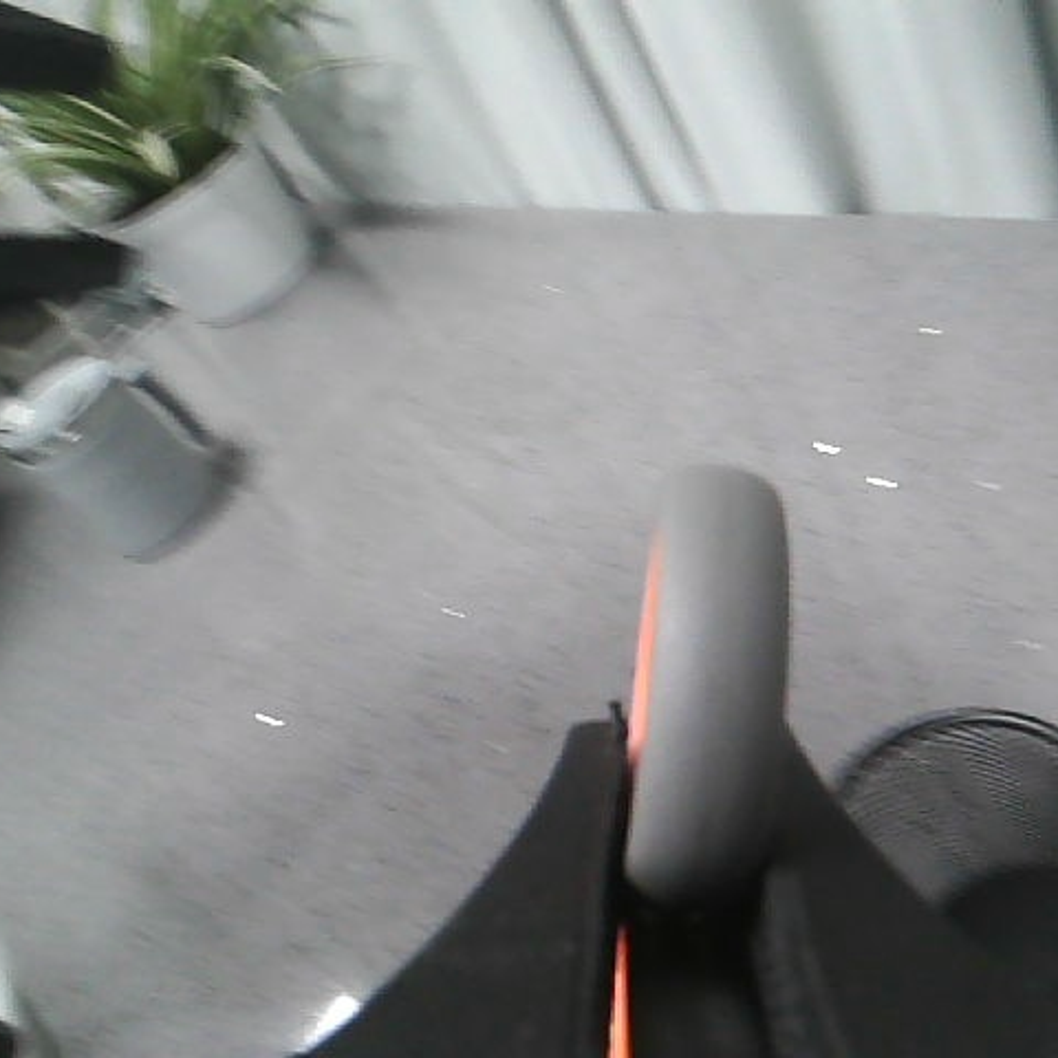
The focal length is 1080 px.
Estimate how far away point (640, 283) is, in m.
0.78
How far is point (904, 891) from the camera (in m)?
0.08
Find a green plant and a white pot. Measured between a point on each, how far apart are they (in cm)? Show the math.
Green plant: at (109, 153), depth ~ 92.9 cm
White pot: at (225, 241), depth ~ 99.4 cm
Gap in the image plane ~ 9.3 cm
Depth gap = 99.4 - 92.9 = 6.5 cm
Total distance = sqrt(gap in the image plane**2 + depth gap**2) = sqrt(9.3**2 + 6.5**2) = 11.3 cm
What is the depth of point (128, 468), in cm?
74.5
